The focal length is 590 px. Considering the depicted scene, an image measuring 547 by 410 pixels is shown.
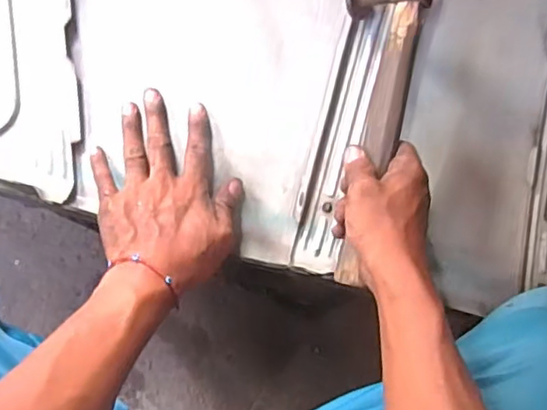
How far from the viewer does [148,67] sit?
0.570m

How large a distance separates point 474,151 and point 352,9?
0.608 feet

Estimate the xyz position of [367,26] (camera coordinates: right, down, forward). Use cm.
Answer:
(9.2, -17.5, 59.5)

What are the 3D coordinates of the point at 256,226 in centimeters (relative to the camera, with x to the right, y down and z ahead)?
(-1.7, 2.0, 56.0)

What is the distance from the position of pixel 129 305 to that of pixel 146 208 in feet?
0.341

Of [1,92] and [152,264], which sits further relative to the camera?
[1,92]

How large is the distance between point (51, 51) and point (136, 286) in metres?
0.257

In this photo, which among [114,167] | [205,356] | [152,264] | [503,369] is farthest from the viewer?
[205,356]

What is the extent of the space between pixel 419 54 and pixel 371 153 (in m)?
0.151

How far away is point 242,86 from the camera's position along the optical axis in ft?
1.886

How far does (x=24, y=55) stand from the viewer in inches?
21.96

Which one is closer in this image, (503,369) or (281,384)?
(503,369)

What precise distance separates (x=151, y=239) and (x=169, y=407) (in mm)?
310

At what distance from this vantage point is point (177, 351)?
0.711 meters

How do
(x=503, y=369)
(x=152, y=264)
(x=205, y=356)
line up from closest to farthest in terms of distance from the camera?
(x=503, y=369), (x=152, y=264), (x=205, y=356)

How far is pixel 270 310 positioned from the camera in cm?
72.5

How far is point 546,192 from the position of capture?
606mm

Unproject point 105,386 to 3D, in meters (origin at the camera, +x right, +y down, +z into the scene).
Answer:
(-0.110, 0.118, 0.372)

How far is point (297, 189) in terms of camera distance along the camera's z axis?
564 millimetres

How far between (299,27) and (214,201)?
198 millimetres

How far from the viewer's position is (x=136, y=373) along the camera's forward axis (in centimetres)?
70.8

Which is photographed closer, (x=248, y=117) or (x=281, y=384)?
(x=248, y=117)

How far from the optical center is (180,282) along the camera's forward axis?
488 mm
